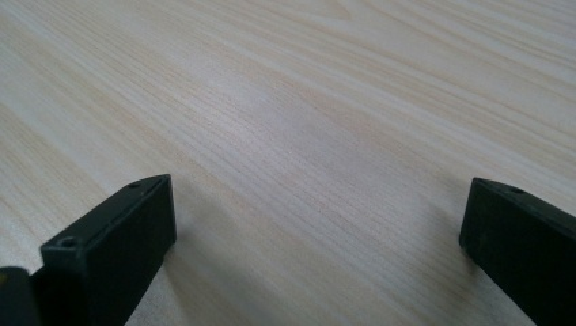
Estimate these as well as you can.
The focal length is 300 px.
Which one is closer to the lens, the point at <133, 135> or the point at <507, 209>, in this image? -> the point at <507, 209>
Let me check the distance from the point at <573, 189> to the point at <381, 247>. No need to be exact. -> 7 centimeters
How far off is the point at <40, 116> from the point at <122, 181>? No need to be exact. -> 5 centimeters
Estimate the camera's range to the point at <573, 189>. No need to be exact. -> 10 centimeters
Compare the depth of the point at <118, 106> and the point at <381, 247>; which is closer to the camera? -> the point at <381, 247>
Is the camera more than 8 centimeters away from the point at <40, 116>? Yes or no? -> yes
